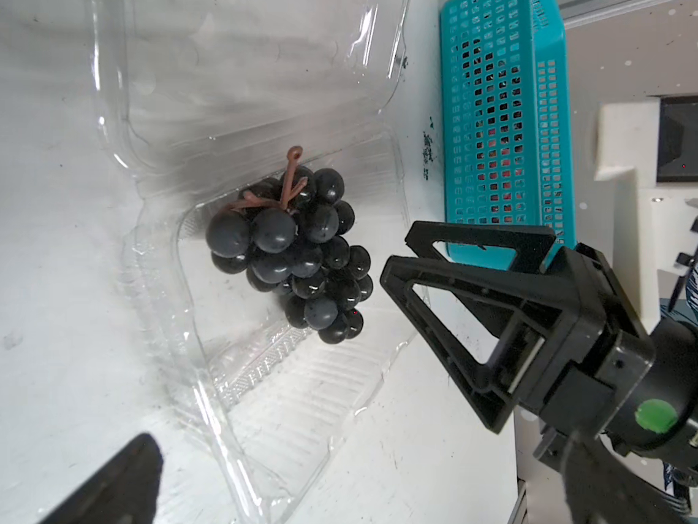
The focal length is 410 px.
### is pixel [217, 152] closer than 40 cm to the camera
yes

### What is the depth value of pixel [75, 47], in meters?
0.156 m.

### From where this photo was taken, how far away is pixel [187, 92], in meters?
I'd say 0.195 m.

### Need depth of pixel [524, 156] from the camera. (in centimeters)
Roughly 37.7 cm from the viewpoint.

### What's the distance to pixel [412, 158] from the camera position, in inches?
Its depth is about 15.4 in.

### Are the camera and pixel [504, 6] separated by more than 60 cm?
no

